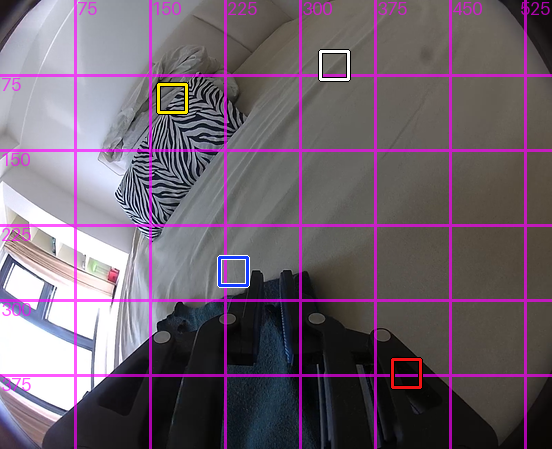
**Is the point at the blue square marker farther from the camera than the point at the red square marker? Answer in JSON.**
{"value": true}

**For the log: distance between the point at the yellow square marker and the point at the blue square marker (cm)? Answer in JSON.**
{"value_cm": 70.7}

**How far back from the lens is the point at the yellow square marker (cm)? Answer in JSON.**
{"value_cm": 63.0}

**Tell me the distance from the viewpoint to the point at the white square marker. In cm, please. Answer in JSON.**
{"value_cm": 26.5}

